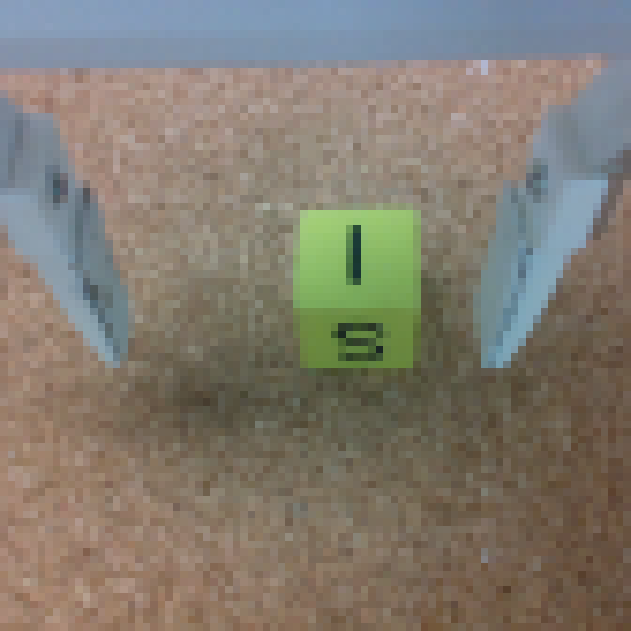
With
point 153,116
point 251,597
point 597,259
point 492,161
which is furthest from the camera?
point 153,116

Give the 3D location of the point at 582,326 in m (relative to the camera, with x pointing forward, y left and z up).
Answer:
(0.240, -0.078, -0.003)

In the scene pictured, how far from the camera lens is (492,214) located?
0.871 feet

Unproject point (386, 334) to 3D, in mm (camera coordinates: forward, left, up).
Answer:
(220, -18, -5)

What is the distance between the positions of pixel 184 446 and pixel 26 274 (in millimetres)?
86

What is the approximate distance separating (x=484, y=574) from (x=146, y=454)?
9.9cm

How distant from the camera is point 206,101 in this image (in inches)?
11.89

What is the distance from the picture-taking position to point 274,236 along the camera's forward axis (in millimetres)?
267

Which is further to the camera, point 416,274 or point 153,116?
point 153,116

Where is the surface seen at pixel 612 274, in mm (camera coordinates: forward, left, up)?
(249, -91, 13)

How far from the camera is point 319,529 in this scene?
21.4 centimetres

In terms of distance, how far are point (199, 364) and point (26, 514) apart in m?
0.064

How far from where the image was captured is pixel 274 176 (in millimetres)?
281

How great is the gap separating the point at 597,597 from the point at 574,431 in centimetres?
4.4

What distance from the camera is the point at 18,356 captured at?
24.8cm

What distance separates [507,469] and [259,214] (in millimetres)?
119

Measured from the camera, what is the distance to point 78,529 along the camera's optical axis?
0.717 ft

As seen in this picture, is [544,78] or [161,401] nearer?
[161,401]

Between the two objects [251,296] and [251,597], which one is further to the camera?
[251,296]

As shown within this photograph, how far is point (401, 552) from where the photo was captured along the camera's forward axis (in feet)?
0.686

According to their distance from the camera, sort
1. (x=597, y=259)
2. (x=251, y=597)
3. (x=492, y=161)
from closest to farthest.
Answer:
1. (x=251, y=597)
2. (x=597, y=259)
3. (x=492, y=161)

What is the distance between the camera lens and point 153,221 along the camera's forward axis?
27.3 centimetres
